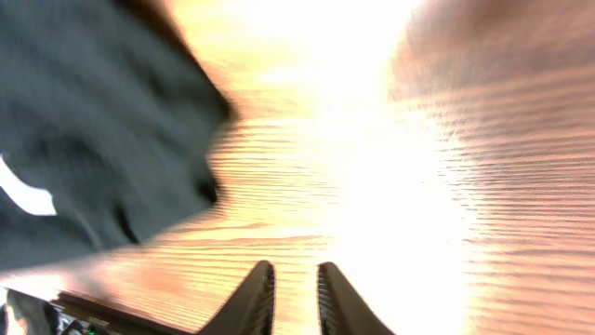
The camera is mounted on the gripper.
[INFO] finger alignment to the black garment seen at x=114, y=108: left by 107 mm / up by 29 mm
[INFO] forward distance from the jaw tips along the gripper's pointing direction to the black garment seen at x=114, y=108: 103 mm
